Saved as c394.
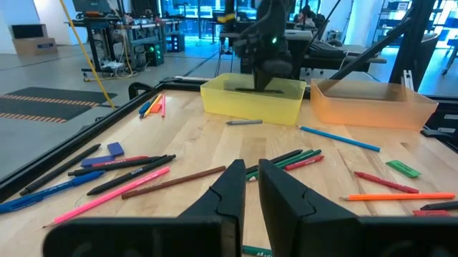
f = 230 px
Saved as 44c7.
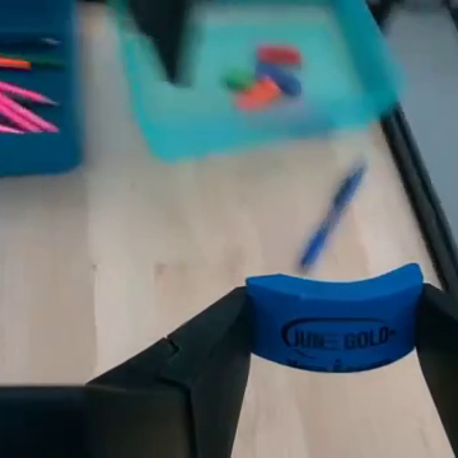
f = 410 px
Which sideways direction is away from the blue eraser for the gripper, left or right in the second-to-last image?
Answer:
right
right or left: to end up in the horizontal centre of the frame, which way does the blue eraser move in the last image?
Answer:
left
